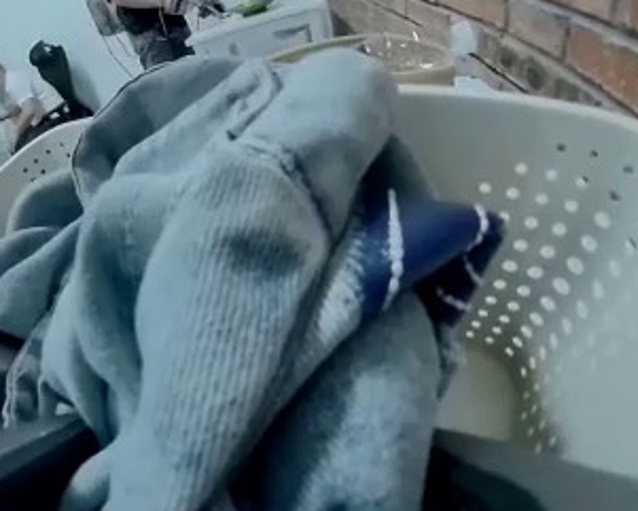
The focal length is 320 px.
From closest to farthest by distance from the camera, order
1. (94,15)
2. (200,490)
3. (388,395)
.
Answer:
(200,490) → (388,395) → (94,15)

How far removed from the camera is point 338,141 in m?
0.082

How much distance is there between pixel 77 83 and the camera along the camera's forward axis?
6.496ft

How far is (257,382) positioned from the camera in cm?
6.4

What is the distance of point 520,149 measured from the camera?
0.095m

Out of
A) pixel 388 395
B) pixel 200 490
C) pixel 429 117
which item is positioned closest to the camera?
pixel 200 490

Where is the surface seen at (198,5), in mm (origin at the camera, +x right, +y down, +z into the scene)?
(-533, -1282, 1310)

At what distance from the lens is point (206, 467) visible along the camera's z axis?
58 millimetres

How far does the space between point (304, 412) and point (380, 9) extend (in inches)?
44.46

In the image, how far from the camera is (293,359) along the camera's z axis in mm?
71

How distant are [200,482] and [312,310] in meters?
0.046

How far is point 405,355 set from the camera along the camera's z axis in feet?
0.271

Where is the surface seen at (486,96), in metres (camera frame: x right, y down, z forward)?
(0.053, -0.048, 0.094)

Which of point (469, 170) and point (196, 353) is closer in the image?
point (196, 353)

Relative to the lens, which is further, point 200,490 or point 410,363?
point 410,363

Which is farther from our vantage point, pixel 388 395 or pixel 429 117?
pixel 429 117

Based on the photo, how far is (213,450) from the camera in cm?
5.9

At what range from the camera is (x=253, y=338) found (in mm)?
64

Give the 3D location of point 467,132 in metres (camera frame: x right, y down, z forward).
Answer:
(0.049, -0.039, 0.101)

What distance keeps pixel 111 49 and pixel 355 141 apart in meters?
2.805

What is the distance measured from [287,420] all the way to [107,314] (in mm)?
59

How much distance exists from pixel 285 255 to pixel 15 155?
24.2 centimetres

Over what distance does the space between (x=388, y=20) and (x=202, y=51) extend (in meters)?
0.895
